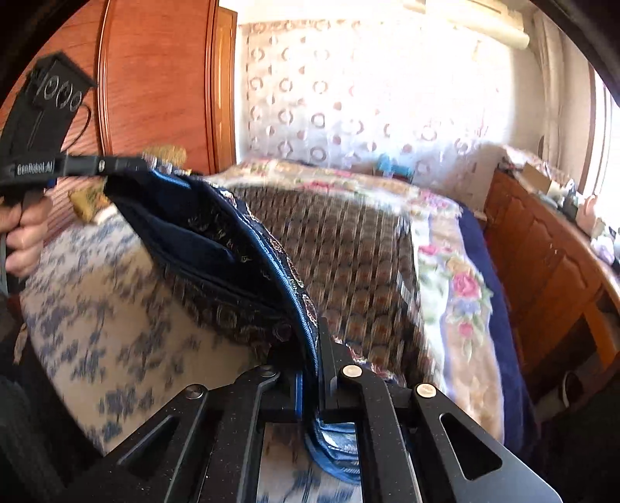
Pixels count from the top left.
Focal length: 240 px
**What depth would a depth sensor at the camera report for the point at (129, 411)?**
Measured from the camera, the point at (129, 411) is 126 millimeters away.

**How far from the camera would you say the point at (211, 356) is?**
The point at (211, 356) has a depth from the camera of 177 millimeters.

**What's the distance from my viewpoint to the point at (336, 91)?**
From the viewpoint of this photo, the point at (336, 91) is 1635 millimeters away.

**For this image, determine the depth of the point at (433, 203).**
From the viewpoint of this photo, the point at (433, 203) is 1182 millimeters away.

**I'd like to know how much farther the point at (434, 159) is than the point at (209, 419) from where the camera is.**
The camera's distance to the point at (434, 159) is greater than its distance to the point at (209, 419) by 1603 millimeters.

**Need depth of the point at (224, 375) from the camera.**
Seen from the camera, the point at (224, 375) lies at a depth of 165 millimeters.

